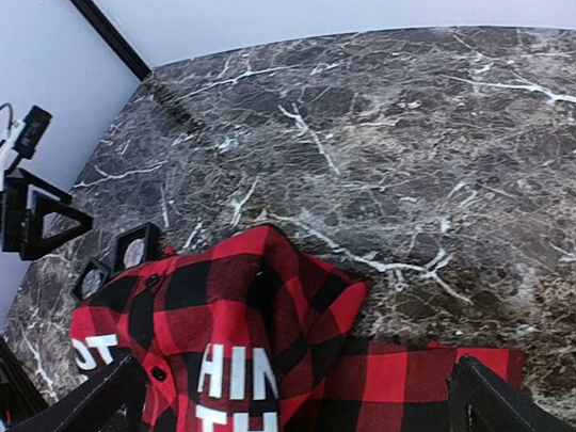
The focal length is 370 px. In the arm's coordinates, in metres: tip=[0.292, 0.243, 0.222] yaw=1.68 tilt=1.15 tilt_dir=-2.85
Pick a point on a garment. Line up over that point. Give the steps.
Garment: pixel (237, 328)
Going straight down, the gripper lands at: (396, 412)
Gap right in the image ~ -0.081 m
Gap up in the image ~ 0.053 m
Image right, in the arm's axes = (cos(yaw), sin(yaw)) = (cos(1.68), sin(1.68)) = (-0.109, 0.994)
Image up, in the arm's axes = (-sin(yaw), cos(yaw)) = (-0.994, -0.109)
Move = gap right * image right + gap up * image up = -0.081 * (-0.109, 0.994) + 0.053 * (-0.994, -0.109) = (-0.044, -0.086) m
New position = tip + move = (0.292, 0.243) + (-0.044, -0.086) = (0.248, 0.157) m
Length of the move = sqrt((-0.044)**2 + (-0.086)**2) = 0.097 m
Lined up already (within 0.02 m)? 0.097 >= 0.02, so no
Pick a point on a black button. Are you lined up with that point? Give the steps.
Black button: pixel (156, 371)
Going straight down, the gripper lands at: (396, 412)
Gap right in the image ~ -0.170 m
Gap up in the image ~ 0.030 m
Image right, in the arm's axes = (cos(yaw), sin(yaw)) = (cos(1.68), sin(1.68)) = (-0.109, 0.994)
Image up, in the arm's axes = (-sin(yaw), cos(yaw)) = (-0.994, -0.109)
Move = gap right * image right + gap up * image up = -0.170 * (-0.109, 0.994) + 0.030 * (-0.994, -0.109) = (-0.011, -0.172) m
New position = tip + move = (0.292, 0.243) + (-0.011, -0.172) = (0.281, 0.071) m
Length of the move = sqrt((-0.011)**2 + (-0.172)**2) = 0.172 m
Lined up (within 0.02 m)? 0.172 >= 0.02, so no
